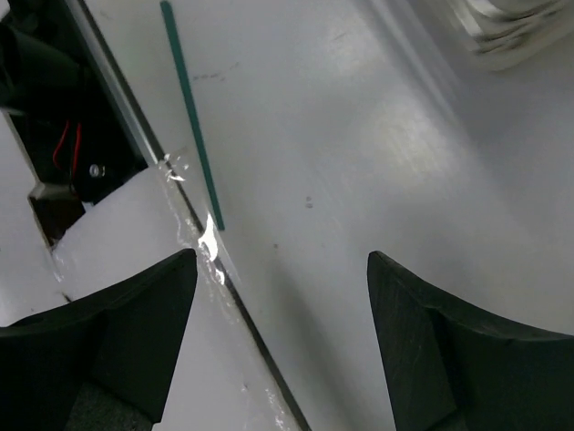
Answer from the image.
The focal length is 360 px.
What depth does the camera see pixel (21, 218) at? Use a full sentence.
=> In camera coordinates, pixel (21, 218) has a depth of 343 mm.
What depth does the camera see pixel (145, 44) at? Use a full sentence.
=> In camera coordinates, pixel (145, 44) has a depth of 295 mm.
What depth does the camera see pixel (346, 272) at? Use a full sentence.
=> In camera coordinates, pixel (346, 272) has a depth of 245 mm.
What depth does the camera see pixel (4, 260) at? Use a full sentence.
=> In camera coordinates, pixel (4, 260) has a depth of 351 mm.
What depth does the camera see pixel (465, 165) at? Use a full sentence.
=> In camera coordinates, pixel (465, 165) has a depth of 220 mm.
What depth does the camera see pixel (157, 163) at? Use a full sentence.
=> In camera coordinates, pixel (157, 163) has a depth of 289 mm.
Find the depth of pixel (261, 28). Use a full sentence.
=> The camera sees pixel (261, 28) at a depth of 261 mm.
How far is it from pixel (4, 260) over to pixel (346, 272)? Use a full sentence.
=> Between pixel (4, 260) and pixel (346, 272), the distance is 334 mm.
